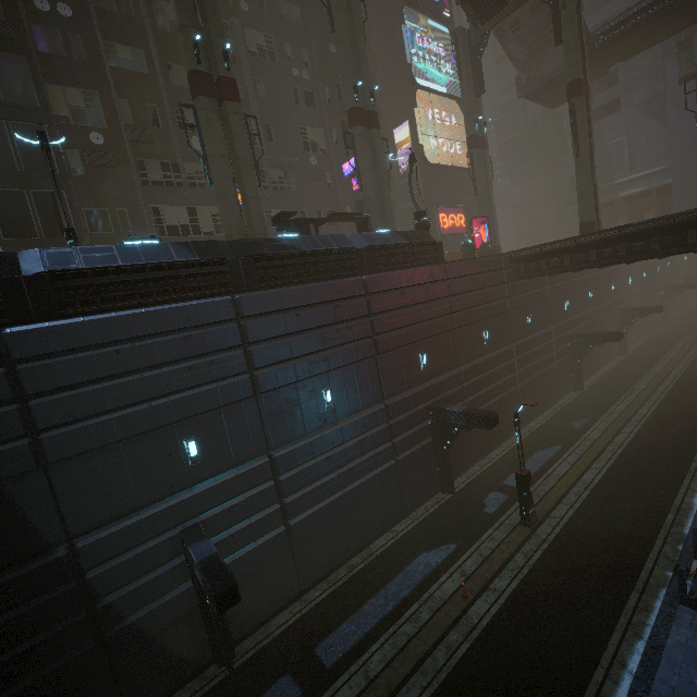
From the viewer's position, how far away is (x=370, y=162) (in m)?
21.6

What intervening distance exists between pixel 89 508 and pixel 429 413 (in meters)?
14.2

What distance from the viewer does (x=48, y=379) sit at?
30.0 feet

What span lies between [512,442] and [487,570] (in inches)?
434

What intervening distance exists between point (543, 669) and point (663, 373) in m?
29.8

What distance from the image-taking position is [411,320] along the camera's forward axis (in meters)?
17.5

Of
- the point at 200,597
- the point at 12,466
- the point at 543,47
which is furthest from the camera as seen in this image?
the point at 543,47

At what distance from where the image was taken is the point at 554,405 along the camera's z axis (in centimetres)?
2714

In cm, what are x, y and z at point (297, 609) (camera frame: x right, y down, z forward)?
(-192, 988, 1320)

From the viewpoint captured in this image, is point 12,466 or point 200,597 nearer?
point 12,466

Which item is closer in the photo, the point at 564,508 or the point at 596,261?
the point at 564,508

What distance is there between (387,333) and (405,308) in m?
1.91

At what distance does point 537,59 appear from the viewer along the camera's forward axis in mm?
28469

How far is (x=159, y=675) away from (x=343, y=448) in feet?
30.0

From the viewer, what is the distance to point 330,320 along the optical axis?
1452cm

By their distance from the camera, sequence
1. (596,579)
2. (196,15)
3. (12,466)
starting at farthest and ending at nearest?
(196,15)
(596,579)
(12,466)

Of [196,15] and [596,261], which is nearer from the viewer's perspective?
[196,15]

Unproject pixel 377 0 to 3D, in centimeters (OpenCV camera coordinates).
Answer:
(269, -3242, 3247)

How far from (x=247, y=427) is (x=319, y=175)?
21.8 meters

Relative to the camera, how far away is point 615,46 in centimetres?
2689

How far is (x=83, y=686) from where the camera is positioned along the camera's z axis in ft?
31.9

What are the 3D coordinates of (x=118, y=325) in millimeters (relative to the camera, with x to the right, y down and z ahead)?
(-6651, -676, 10062)

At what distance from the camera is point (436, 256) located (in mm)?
19688
